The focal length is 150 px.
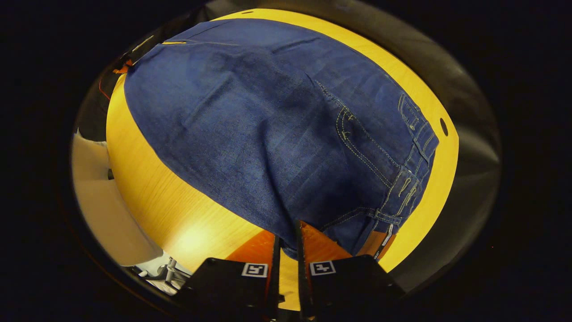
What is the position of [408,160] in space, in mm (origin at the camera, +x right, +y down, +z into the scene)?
(157, -5, 135)

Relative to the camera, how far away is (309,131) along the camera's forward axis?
13.4cm

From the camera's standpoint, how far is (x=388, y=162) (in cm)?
13.6

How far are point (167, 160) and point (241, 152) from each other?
0.09 m

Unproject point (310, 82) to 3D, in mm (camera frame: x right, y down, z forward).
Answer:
(27, -104, 136)

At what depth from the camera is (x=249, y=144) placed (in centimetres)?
12.9

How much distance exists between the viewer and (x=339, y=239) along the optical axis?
12.3cm

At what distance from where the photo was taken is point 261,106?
13.1cm

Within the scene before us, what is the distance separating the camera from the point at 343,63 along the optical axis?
0.14 metres

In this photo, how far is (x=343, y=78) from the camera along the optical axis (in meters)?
0.14

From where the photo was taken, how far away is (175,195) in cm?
13.0

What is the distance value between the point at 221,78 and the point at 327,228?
21.9cm

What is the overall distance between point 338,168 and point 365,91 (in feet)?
0.40

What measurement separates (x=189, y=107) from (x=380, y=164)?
0.738 feet

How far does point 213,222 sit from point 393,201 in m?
0.21

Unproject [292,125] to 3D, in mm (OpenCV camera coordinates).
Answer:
(6, -43, 133)

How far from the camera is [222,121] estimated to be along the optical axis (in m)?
0.13

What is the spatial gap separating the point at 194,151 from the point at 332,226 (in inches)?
6.45
